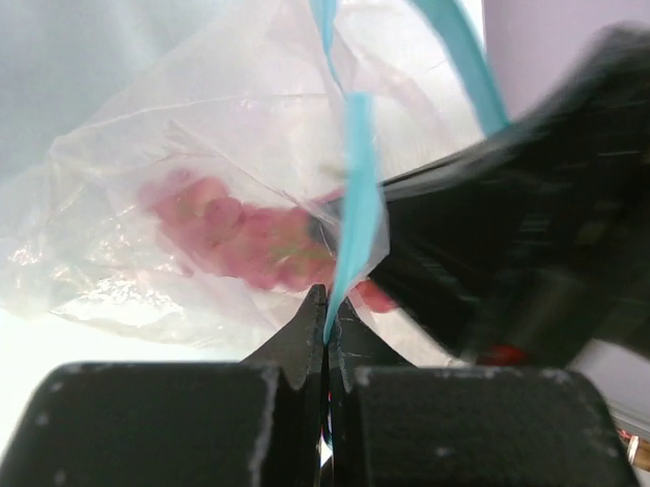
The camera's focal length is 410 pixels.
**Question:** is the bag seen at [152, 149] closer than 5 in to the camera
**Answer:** no

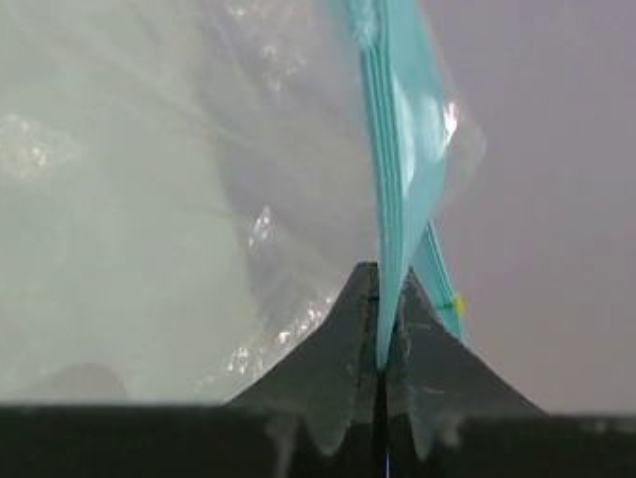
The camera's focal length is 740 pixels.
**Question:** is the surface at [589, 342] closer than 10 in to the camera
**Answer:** no

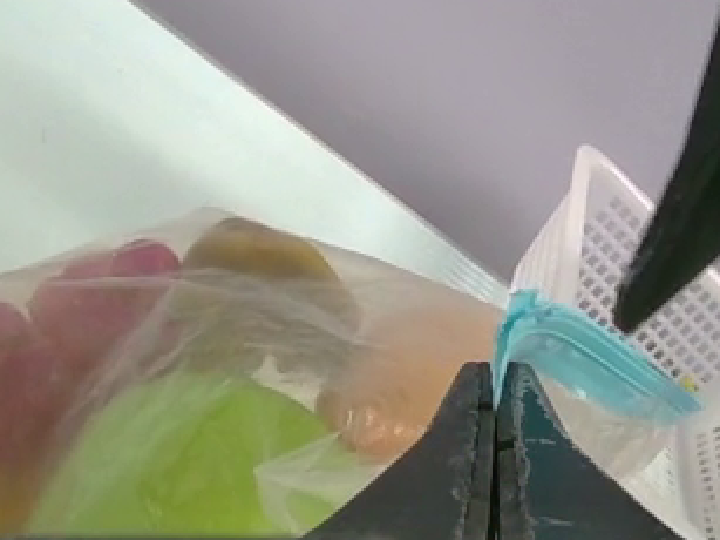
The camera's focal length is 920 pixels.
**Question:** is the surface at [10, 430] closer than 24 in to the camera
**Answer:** yes

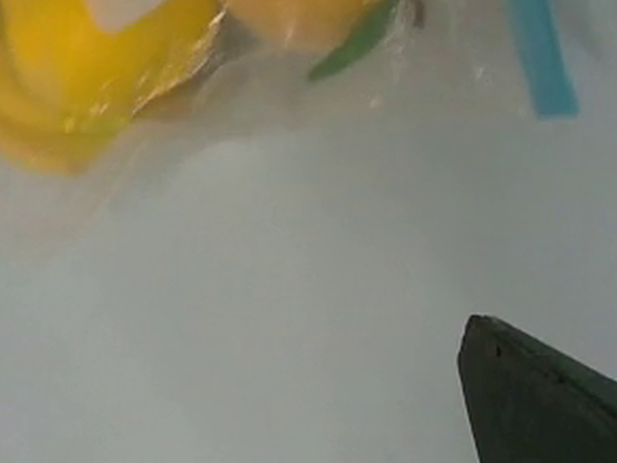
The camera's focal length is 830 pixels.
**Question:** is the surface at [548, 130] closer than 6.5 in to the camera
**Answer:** no

